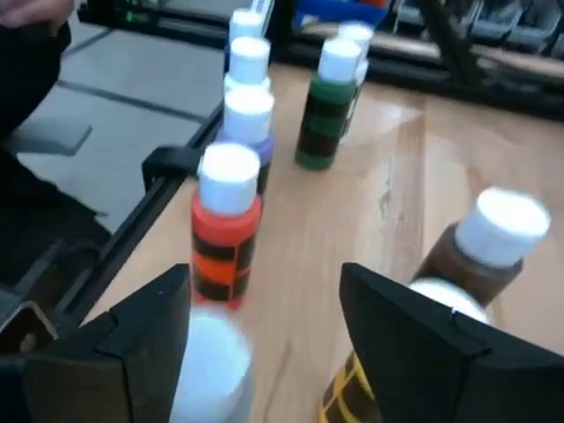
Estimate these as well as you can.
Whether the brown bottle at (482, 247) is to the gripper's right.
Yes.
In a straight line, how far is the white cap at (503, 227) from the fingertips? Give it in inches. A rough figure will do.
Around 4 inches, I'd say.
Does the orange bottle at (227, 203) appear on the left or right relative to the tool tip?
I'm going with left.
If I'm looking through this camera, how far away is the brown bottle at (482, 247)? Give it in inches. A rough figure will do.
About 6 inches from the camera.
